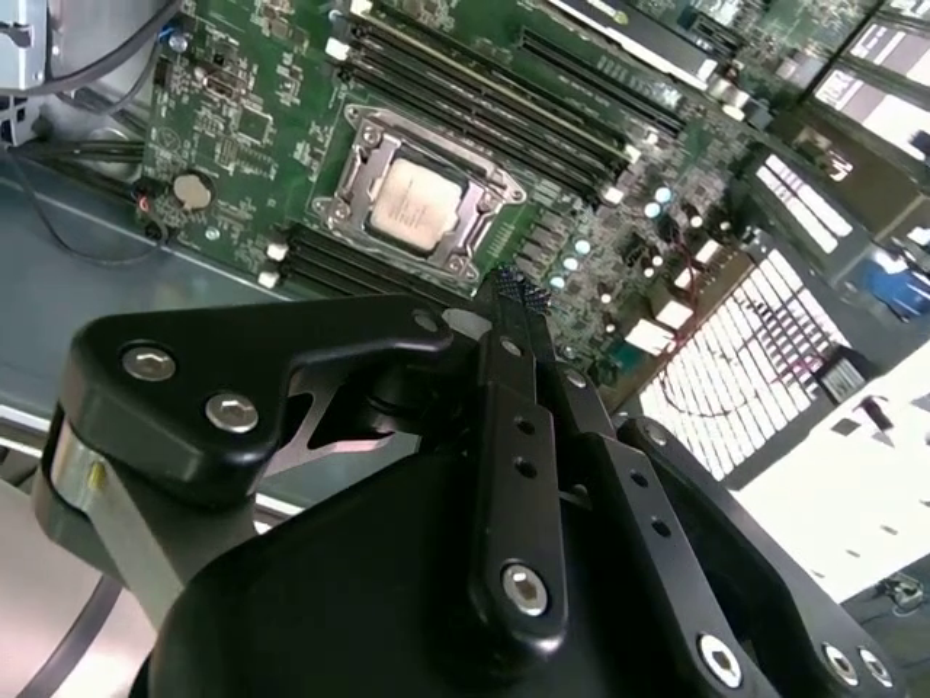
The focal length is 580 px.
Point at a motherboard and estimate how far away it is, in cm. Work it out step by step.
Pixel: (443, 141)
Edge pixels: (153, 183), (730, 183)
Span in the image = 730 − 153 = 577 px
Physical span ≈ 31.1 cm
Depth = focal length × physical span ÷ span in the image = 580 × 31.1 ÷ 577 = 31.3 cm
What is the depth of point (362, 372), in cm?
10.4
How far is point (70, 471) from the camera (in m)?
0.08
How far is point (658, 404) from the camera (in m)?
0.32
